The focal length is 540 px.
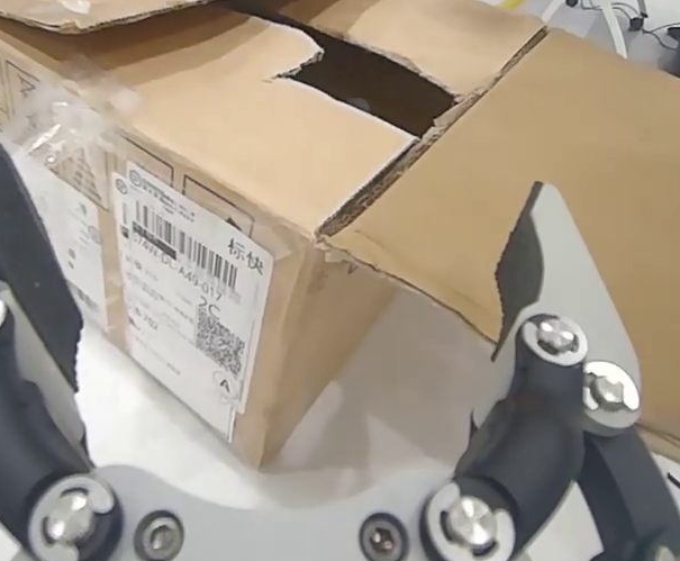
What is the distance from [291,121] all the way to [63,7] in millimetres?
117

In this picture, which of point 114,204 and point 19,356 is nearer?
point 19,356

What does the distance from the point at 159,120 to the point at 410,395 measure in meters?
0.220

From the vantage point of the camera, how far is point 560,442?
7.8 centimetres

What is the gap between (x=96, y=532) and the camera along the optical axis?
61mm

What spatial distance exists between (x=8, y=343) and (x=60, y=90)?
0.168 m

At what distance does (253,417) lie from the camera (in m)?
0.261

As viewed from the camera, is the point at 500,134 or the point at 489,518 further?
the point at 500,134

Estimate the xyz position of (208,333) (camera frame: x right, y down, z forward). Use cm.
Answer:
(-5.8, 2.3, 24.2)

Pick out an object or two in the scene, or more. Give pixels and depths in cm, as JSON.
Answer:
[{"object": "barcode", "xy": [182, 287], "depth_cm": 23.3}]

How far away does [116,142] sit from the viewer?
0.200 meters

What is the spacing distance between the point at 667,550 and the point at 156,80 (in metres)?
0.217

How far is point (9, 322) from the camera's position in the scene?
7.6 centimetres

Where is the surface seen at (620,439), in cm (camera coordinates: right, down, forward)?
(4.3, 2.4, 9.4)

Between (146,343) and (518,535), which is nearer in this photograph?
(518,535)

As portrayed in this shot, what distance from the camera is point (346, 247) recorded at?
0.568ft

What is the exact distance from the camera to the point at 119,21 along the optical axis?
0.197m

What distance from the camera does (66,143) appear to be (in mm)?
220
